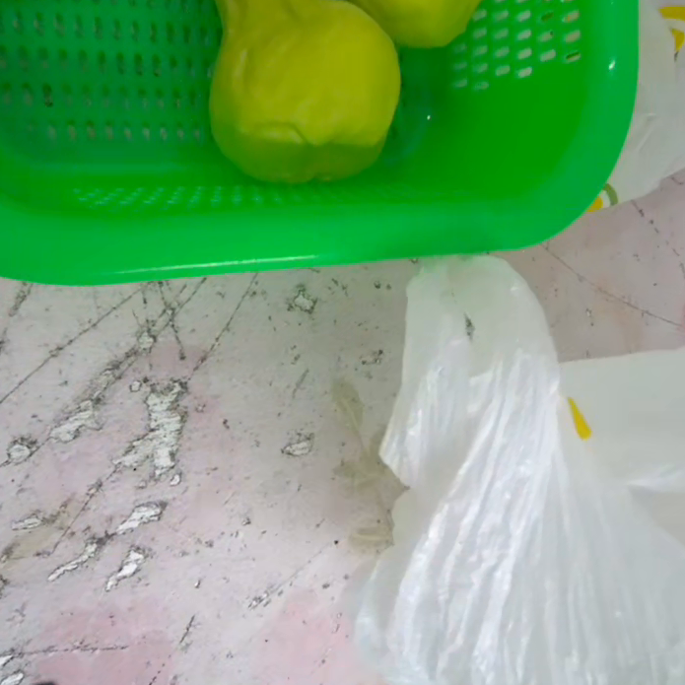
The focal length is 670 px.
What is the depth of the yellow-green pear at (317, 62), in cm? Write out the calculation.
Actual size ≈ 6.4 cm
Opposite edges: (216, 61), (398, 64)
Apparent size = √((398 - 216)² + (64 - 61)²) = 182 px
Distance from the camera = focal length × actual size / apparent size = 670 × 6.4 / 182 = 23.6 cm
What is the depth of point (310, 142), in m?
0.235
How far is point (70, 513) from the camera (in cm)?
25.9
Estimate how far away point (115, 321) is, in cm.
26.3
